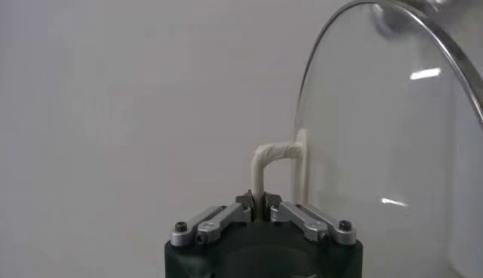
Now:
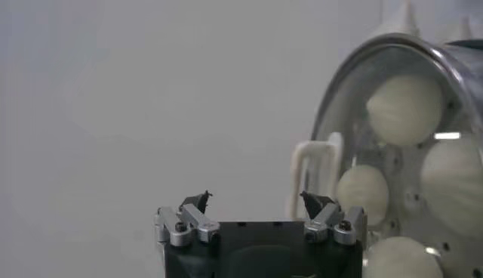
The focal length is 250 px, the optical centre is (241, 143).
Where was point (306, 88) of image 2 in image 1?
out of view
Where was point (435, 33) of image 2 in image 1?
out of view
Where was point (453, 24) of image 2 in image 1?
out of view
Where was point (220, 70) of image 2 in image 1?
out of view
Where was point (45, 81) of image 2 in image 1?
out of view
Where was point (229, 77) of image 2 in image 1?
out of view
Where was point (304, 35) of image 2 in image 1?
out of view
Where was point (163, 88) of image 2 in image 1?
out of view
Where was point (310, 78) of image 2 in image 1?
out of view
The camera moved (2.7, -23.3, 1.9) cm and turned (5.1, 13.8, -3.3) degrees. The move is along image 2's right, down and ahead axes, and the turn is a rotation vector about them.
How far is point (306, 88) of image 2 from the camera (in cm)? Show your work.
Match in image 1: out of view, so can't triangulate
Depth by eye ≈ 59.1 cm
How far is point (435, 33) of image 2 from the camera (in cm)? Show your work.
Match in image 1: out of view, so can't triangulate
Depth by eye ≈ 45.9 cm
